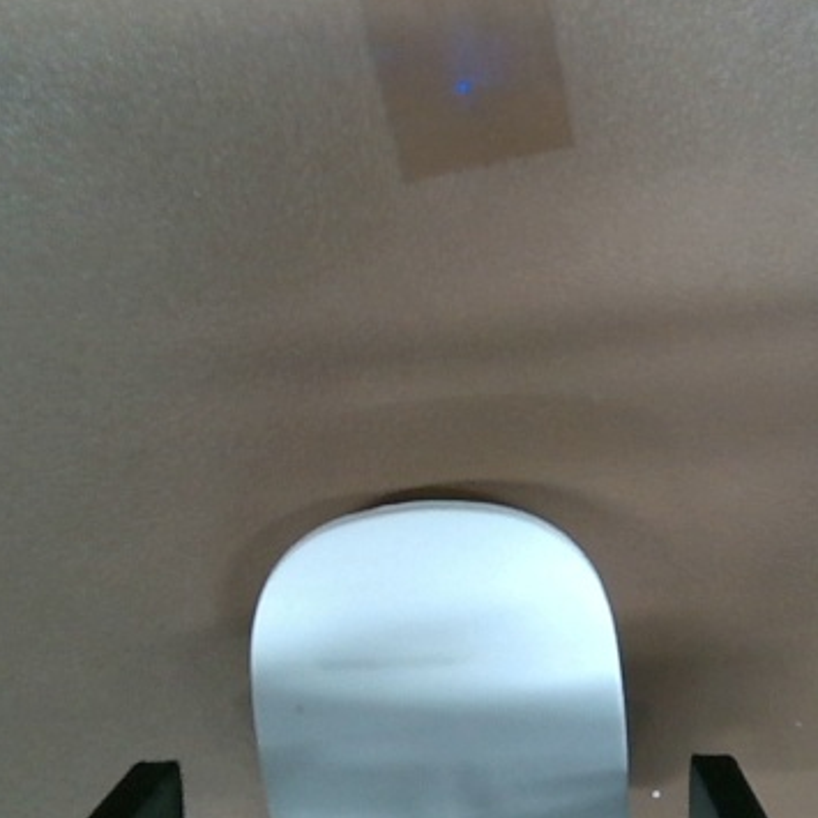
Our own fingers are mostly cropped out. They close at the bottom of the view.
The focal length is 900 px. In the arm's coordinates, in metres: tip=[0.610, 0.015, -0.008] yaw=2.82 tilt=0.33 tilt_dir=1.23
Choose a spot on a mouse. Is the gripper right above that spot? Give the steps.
Mouse: pixel (443, 731)
Where the gripper would land: (439, 778)
Error right in the picture ~ 0.003 m
Error up in the picture ~ 0.023 m
Picture right, in the arm's axes = (cos(yaw), sin(yaw)) = (cos(2.82), sin(2.82)) = (-0.949, 0.316)
Picture up, in the arm's axes = (-sin(yaw), cos(yaw)) = (-0.316, -0.949)
Move = error right * picture right + error up * picture up = 0.003 * (-0.949, 0.316) + 0.023 * (-0.316, -0.949) = (-0.010, -0.021) m
Goal = tip + move = (0.610, 0.015) + (-0.010, -0.021) = (0.600, -0.006) m
Length of the move = sqrt((-0.010)**2 + (-0.021)**2) = 0.023 m
Lined up (within 0.02 m)? 0.023 >= 0.02, so no
